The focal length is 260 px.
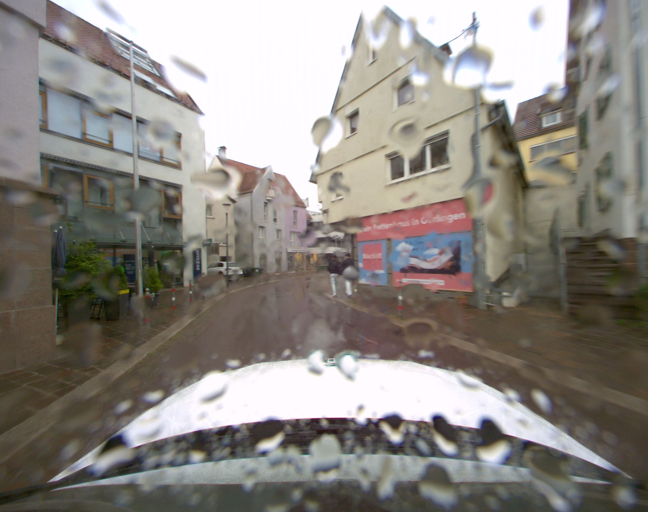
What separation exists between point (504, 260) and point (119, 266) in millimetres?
11883

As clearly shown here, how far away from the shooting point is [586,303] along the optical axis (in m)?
5.47

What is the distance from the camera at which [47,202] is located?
162 inches

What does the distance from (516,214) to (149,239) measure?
18.8m

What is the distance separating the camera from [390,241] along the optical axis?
10002 millimetres

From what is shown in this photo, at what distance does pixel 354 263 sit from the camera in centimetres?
1126

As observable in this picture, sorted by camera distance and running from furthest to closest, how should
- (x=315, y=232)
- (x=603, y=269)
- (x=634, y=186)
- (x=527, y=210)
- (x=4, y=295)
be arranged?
1. (x=315, y=232)
2. (x=527, y=210)
3. (x=603, y=269)
4. (x=634, y=186)
5. (x=4, y=295)

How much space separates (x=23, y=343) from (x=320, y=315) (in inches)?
217

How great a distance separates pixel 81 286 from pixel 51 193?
257 cm

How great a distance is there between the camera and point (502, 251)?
864cm

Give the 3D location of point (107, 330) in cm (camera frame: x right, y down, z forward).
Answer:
(-496, 168, 604)

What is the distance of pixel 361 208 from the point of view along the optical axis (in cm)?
1096

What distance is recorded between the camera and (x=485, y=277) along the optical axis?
290 inches

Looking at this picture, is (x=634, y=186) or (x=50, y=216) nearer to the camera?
(x=50, y=216)

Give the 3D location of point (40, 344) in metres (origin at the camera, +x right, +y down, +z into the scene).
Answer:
(-4.22, 1.30, 3.96)

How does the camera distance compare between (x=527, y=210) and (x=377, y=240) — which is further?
(x=527, y=210)

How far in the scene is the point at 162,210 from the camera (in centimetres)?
1505

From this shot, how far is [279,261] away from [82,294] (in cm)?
2710

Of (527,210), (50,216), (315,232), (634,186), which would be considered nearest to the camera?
(50,216)

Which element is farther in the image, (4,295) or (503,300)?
(503,300)

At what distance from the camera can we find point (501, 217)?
8.60 m

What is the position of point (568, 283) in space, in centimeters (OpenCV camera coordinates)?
(591, 65, 608)

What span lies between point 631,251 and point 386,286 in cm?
648
